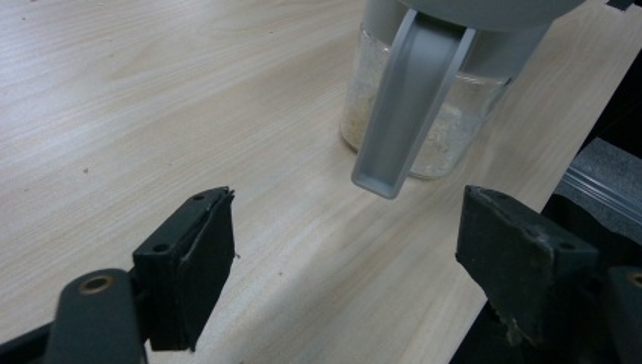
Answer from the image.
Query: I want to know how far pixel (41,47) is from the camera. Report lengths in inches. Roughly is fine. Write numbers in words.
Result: nine inches
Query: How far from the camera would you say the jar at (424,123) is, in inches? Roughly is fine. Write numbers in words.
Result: five inches
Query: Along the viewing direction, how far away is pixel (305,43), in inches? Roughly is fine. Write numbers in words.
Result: ten inches
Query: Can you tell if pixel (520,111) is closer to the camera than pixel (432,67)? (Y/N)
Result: N
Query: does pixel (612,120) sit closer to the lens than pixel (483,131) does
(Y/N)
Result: N
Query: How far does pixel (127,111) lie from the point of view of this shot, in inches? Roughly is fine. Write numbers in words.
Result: eight inches
